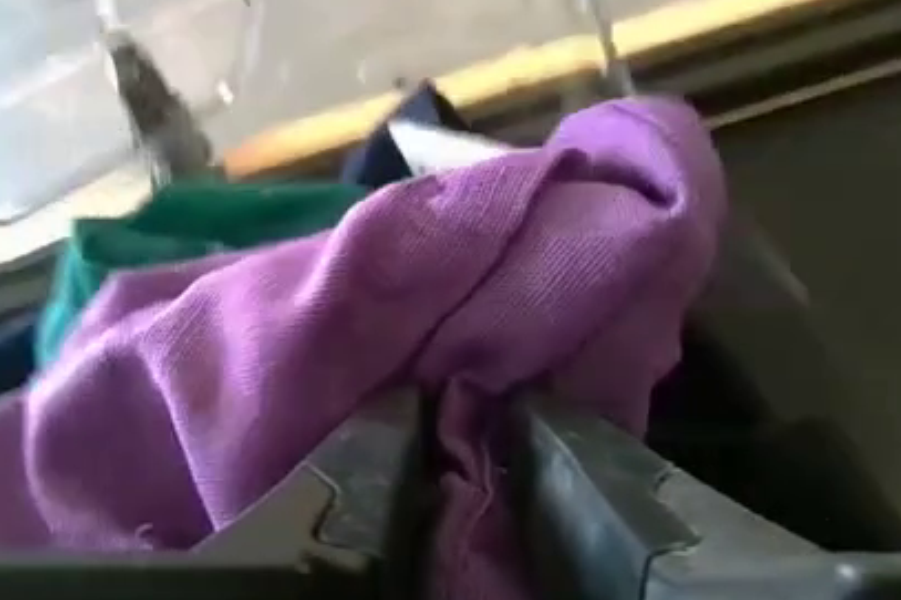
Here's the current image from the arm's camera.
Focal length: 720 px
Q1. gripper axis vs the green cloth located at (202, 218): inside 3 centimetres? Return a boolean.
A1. false

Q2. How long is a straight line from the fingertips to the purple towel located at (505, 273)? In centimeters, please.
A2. Around 2.4 centimetres to the purple towel.

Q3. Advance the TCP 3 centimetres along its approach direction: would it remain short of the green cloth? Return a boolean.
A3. true

